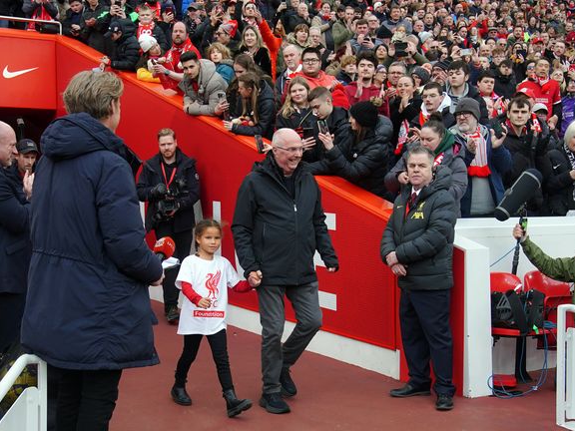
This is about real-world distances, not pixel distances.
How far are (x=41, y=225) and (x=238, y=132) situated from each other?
15.2ft

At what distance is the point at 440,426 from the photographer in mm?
5526

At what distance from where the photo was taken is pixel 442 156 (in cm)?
669

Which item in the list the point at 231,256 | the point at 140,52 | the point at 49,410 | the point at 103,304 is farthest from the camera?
the point at 140,52

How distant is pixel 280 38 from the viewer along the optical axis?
12.3 m

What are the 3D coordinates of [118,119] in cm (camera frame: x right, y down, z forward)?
(-78, -45, 388)

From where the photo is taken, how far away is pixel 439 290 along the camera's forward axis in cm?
596

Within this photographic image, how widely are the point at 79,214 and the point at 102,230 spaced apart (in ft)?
0.41

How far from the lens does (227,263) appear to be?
5880 mm

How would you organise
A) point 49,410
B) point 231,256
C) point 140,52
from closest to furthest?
point 49,410 → point 231,256 → point 140,52

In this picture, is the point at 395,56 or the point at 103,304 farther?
the point at 395,56

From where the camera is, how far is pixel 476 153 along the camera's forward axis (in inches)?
281

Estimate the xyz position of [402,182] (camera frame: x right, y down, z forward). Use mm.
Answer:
(868, -252, 6278)

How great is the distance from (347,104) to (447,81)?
1809 mm

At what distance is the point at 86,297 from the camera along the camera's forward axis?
354cm

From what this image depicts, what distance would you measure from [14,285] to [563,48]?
12.1 metres

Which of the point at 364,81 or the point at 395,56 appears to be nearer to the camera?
the point at 364,81

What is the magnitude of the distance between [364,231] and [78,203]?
3.63 meters

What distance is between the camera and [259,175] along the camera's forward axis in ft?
19.5

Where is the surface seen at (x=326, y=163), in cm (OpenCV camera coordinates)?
(33, -44, 707)

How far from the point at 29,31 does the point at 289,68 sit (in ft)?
13.9

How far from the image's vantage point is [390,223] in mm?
6249

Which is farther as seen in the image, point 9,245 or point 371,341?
point 371,341
